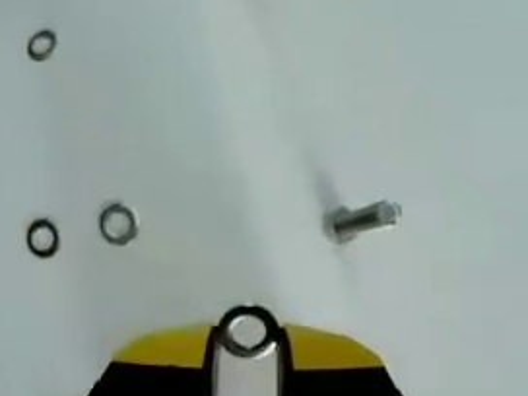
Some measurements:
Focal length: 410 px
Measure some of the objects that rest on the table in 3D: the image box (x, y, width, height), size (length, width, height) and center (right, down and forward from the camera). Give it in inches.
silver metal bolt: [326, 200, 76, 43]; [0.6, 0.4, 2.3]; [1.4, 0.4, 6.3] in

